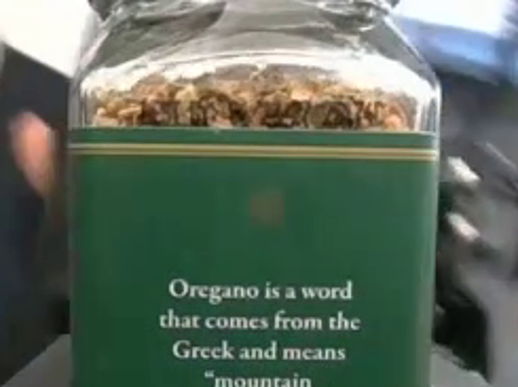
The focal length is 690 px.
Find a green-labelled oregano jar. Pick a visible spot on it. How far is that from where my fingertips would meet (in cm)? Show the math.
Where the fingertips would meet: pixel (248, 372), depth ≈ 10.9 cm
Green-labelled oregano jar: pixel (250, 364), depth ≈ 7.9 cm
Ahead = object depth − fingertip depth = 7.9 − 10.9 = -3.0 cm
Right of the fingertips ≈ -0.3 cm
Down from the fingertips ≈ -0.6 cm
Straight-line distance = √(ahead² + right² + down²) = √((-3.0)² + (-0.3)² + (-0.6)²) = 3.1 cm
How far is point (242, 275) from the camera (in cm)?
7.9
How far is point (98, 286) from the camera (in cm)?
7.9
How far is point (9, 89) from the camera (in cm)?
283.3
